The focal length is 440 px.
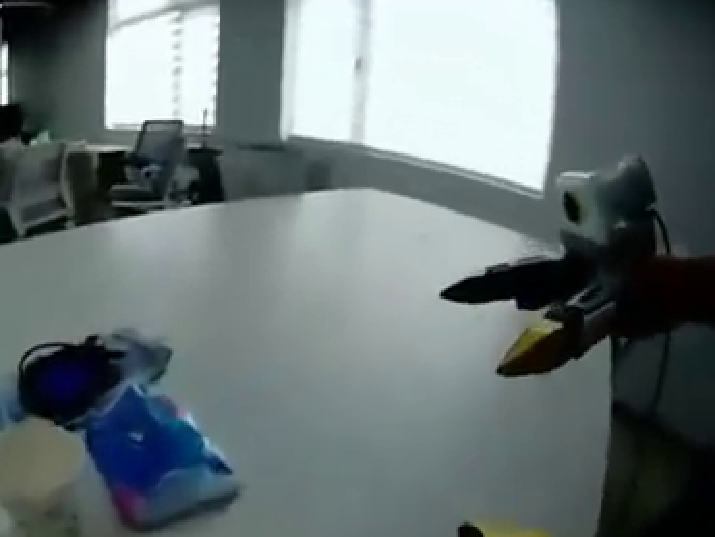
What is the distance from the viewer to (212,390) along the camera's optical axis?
17.04 inches

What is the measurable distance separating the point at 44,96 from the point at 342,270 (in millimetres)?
5615

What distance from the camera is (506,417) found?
469 mm

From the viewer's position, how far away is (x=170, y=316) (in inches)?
22.17

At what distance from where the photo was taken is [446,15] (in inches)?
79.53

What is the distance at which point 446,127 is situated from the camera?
221.2 cm

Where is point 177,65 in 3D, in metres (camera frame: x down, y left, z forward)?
(-1.732, 1.361, 3.156)

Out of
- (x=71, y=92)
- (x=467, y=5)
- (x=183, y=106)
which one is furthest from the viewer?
(x=71, y=92)

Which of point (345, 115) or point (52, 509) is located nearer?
point (52, 509)

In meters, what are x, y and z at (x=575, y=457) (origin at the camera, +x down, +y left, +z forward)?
(0.192, -0.258, 0.419)

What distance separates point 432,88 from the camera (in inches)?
86.50

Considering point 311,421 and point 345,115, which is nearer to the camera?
point 311,421

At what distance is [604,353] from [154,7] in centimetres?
406.8

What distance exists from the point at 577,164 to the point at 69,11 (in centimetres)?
522.2

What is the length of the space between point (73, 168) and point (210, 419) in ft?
7.908

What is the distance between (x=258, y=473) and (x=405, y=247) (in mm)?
699

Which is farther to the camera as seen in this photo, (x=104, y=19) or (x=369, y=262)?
(x=104, y=19)

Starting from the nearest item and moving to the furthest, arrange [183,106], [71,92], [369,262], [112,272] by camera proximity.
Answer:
[112,272] → [369,262] → [183,106] → [71,92]

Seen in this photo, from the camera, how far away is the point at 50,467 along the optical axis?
0.703 ft

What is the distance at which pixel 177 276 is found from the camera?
68.7 cm

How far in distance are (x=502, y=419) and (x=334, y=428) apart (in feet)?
0.652

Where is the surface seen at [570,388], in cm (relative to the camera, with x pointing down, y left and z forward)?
(15.0, -30.7, 54.8)

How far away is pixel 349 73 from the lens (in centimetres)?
244.9
